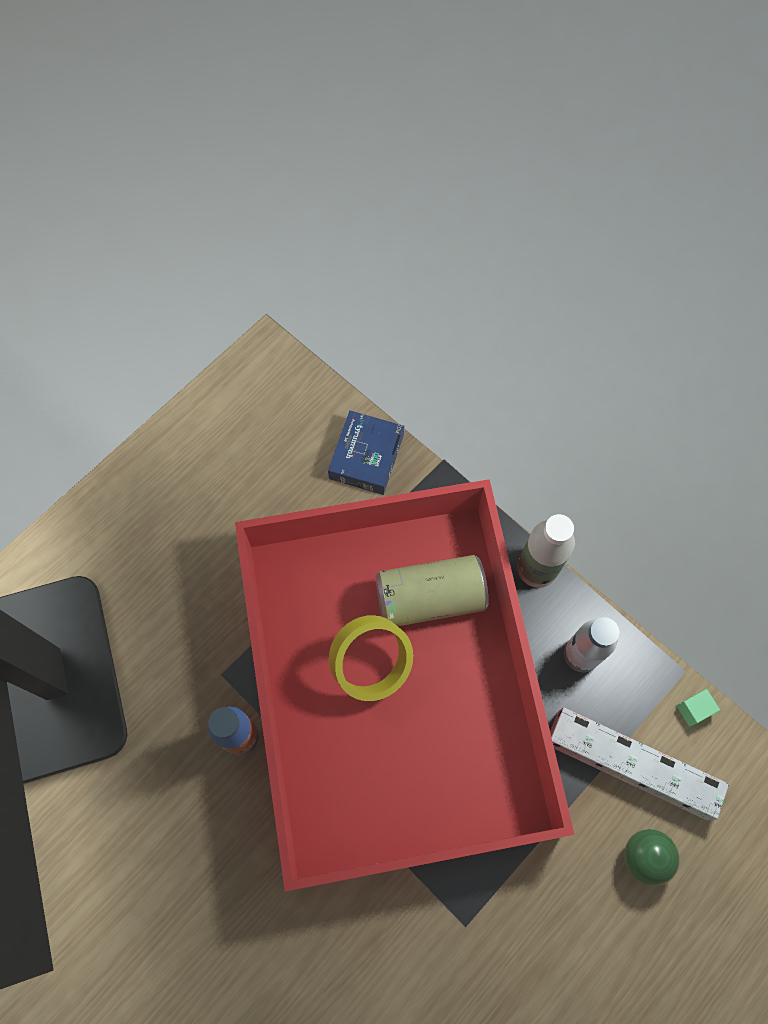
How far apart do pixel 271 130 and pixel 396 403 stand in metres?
0.844

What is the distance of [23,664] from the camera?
941mm

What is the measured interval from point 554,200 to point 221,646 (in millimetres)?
1671

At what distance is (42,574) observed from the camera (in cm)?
113.0

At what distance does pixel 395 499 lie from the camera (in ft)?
3.561

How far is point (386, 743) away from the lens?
1.060 meters

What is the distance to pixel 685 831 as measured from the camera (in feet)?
3.388

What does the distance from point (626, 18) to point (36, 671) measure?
7.900 ft

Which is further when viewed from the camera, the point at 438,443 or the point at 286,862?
the point at 438,443

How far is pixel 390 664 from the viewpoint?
1.091 m

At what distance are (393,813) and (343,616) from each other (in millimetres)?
230

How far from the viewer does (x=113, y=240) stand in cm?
229.2

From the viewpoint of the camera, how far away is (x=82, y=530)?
45.28 inches

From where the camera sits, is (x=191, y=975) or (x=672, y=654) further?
(x=672, y=654)

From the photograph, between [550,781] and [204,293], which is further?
[204,293]

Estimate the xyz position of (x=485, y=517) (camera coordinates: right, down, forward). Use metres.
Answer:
(0.121, 0.007, 1.115)

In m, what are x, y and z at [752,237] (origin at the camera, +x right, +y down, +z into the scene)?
(0.908, -0.676, 2.305)
